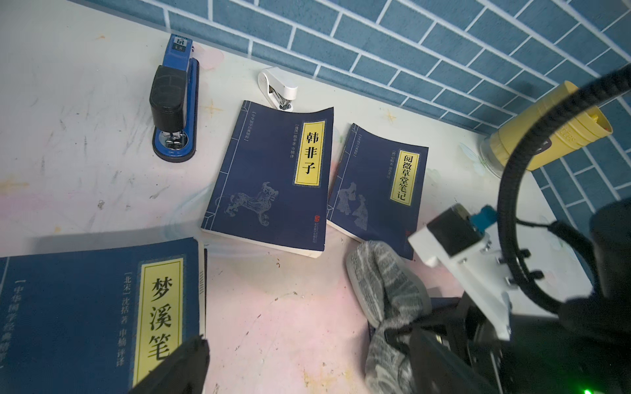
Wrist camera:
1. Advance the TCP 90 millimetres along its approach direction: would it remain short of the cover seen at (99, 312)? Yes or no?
No.
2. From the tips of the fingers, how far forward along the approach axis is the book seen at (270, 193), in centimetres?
About 17.6 centimetres.
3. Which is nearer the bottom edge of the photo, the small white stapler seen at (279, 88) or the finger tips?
The finger tips.
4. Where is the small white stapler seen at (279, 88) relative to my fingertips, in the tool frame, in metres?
0.040 metres left / 0.091 metres up / 0.278 metres forward.
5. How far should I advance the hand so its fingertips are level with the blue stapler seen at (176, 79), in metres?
About 0.185 metres.
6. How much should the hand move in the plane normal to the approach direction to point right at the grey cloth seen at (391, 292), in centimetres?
8.7 centimetres right / 8.9 centimetres down.
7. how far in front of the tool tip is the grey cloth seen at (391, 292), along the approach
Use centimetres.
About 10.9 centimetres.
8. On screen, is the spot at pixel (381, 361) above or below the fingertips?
Below.
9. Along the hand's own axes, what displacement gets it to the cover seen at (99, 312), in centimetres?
13.7 centimetres left / 3.3 centimetres down / 3.9 centimetres forward.
